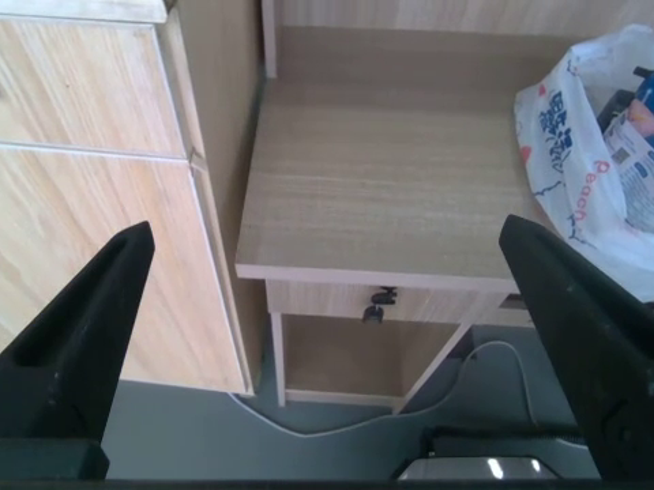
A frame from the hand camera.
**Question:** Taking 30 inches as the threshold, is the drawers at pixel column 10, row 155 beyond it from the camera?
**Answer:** no

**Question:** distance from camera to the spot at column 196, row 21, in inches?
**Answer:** 14.2

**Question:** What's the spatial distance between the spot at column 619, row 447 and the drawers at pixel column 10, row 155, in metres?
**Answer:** 0.507

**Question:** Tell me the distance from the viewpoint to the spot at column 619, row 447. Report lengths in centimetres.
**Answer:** 8.9

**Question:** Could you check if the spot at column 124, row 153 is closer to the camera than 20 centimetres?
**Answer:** no

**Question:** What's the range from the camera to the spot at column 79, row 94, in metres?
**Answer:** 0.355

